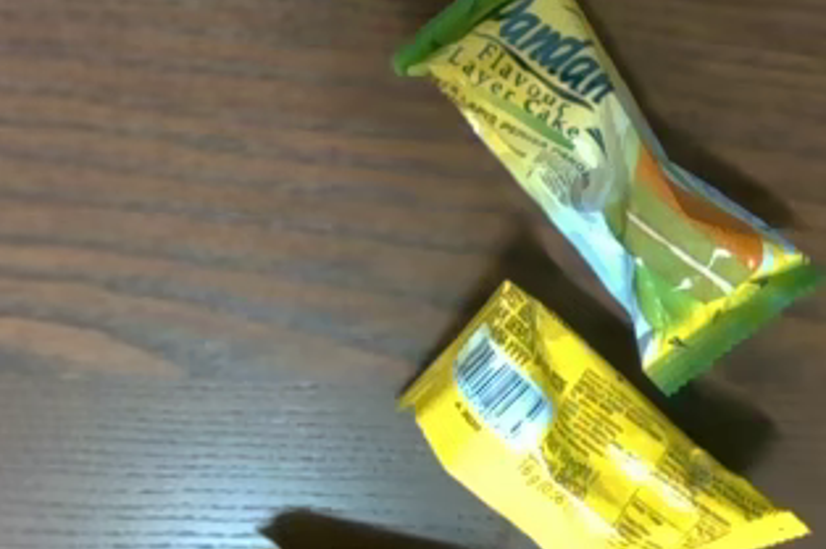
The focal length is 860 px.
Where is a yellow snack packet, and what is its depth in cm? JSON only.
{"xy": [548, 437], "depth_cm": 22.6}
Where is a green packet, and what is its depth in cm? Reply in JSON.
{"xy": [695, 266], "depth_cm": 22.2}
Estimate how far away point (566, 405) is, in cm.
23.0
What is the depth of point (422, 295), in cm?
24.8
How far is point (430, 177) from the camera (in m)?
0.244
